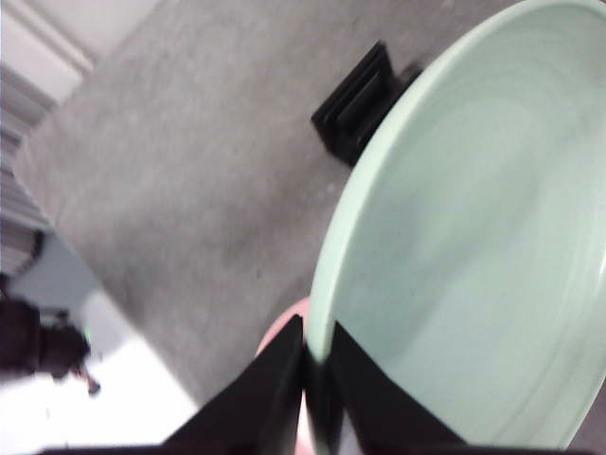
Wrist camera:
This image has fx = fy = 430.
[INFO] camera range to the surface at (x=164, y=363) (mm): 505
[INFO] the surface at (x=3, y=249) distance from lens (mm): 1475
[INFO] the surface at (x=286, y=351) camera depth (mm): 97
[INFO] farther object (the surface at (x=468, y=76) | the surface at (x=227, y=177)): surface at (x=227, y=177)
